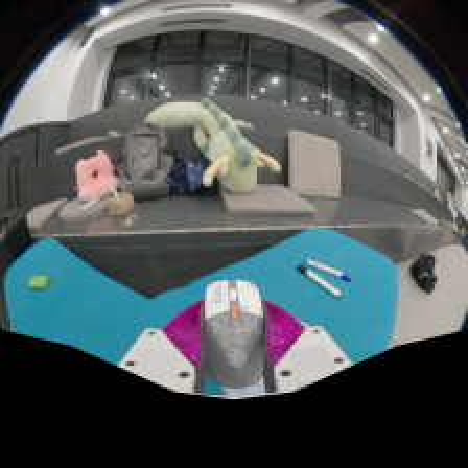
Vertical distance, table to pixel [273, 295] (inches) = 0
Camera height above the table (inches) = 12
